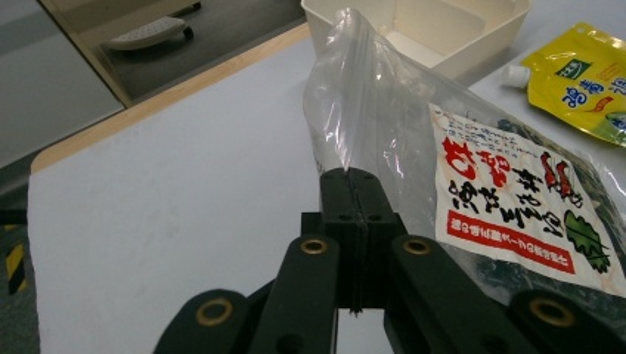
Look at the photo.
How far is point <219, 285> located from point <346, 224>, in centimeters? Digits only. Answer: 21.0
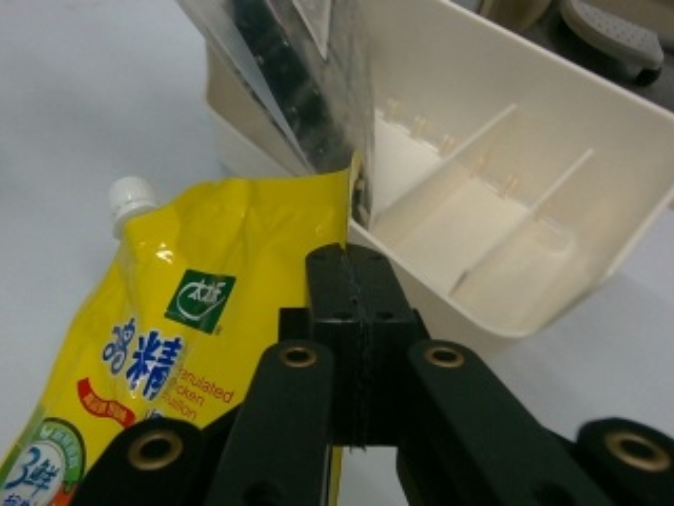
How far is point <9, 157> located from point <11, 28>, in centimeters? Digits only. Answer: 16.0
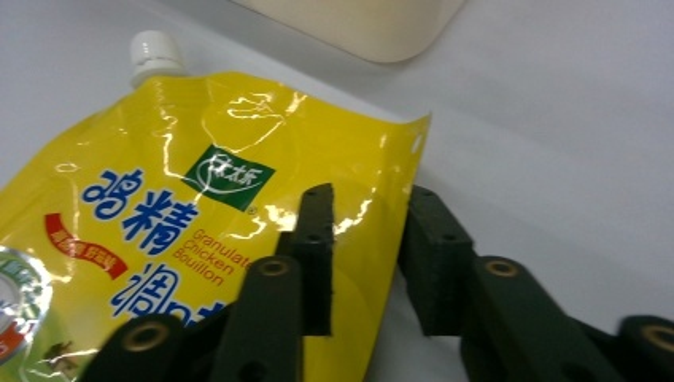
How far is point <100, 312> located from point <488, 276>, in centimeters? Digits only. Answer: 9.1
